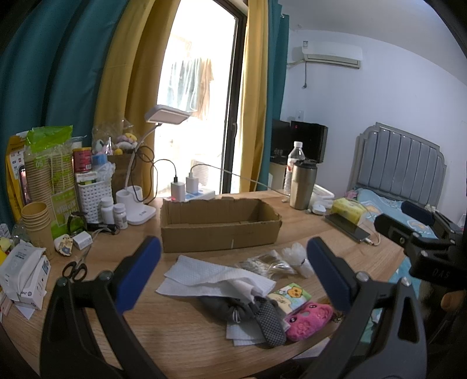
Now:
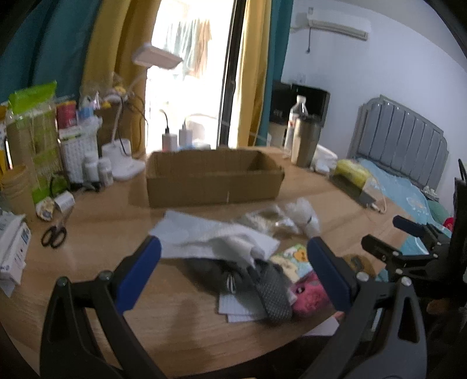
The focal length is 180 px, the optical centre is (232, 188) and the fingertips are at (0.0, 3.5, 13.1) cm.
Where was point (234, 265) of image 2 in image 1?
[238, 301]
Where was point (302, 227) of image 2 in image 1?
[296, 268]
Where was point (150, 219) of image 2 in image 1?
[165, 263]
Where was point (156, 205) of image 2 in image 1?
[169, 251]
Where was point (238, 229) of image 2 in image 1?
[241, 272]
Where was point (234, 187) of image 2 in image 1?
[238, 235]
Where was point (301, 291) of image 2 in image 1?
[294, 320]
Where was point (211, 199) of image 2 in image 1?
[218, 246]
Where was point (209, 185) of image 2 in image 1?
[216, 234]
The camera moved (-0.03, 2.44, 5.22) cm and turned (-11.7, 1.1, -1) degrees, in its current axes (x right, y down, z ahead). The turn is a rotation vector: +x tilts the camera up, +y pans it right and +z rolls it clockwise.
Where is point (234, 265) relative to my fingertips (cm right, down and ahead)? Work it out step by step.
In image 1: (238, 301)
Lens distortion: too large to triangulate
Depth ≈ 18.6 cm
Right of the camera ≈ 0.3 cm
Down from the camera ≈ 8.5 cm
Offset = (right, down, depth) − fingertips = (0.3, 8.5, 18.6) − (0.0, 3.5, 13.1) = (0.3, 5.0, 5.5) cm
Between the fingers? no
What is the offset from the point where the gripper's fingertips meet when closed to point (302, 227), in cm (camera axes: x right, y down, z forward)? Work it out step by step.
In image 1: (296, 268)
Lens distortion: too large to triangulate
Depth ≈ 27.1 cm
Right of the camera ≈ 11.3 cm
Down from the camera ≈ 6.3 cm
Offset = (right, down, depth) − fingertips = (11.3, 6.3, 27.1) − (0.0, 3.5, 13.1) = (11.3, 2.8, 14.0) cm
Between the fingers? no
